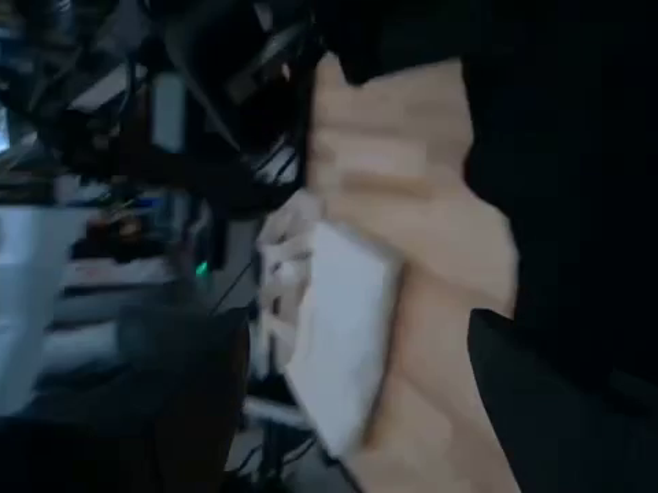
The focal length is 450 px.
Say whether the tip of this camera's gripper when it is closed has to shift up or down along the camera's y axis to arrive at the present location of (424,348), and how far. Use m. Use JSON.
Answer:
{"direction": "down", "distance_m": 0.095}

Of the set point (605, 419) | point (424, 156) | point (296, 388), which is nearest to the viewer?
point (605, 419)

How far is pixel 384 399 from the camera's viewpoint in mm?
573

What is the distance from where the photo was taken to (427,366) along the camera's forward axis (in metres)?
0.495

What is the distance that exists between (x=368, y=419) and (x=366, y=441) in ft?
0.133

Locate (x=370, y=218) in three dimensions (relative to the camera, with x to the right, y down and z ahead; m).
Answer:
(0.055, -0.037, 0.590)

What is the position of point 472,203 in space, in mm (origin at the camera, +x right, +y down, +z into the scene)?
(137, -41, 430)

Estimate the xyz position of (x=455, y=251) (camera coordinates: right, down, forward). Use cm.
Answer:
(12.8, 0.5, 45.0)

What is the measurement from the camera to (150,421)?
0.057 metres

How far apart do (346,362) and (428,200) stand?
0.821 ft

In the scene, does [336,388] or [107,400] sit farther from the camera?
[336,388]

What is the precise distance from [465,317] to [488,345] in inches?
14.34

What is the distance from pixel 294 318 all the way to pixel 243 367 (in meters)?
0.657

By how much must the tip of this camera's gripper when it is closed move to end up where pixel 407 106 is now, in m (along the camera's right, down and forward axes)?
(0.082, -0.180, 0.403)

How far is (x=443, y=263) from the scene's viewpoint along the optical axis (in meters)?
0.467

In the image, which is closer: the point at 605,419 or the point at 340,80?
the point at 605,419

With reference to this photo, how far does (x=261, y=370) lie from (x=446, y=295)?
51.5cm

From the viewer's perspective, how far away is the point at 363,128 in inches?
23.52

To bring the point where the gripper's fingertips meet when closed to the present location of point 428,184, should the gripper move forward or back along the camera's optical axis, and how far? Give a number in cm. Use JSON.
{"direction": "forward", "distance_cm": 37.5}

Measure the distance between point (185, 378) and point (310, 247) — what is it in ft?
2.087

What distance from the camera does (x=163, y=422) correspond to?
60mm

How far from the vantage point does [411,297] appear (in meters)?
0.517

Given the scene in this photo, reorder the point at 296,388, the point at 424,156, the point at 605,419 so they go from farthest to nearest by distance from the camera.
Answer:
the point at 296,388 → the point at 424,156 → the point at 605,419

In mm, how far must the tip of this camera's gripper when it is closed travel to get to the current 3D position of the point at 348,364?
508

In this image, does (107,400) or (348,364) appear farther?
(348,364)

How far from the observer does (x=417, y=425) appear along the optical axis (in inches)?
20.22

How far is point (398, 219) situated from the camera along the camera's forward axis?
0.537 meters
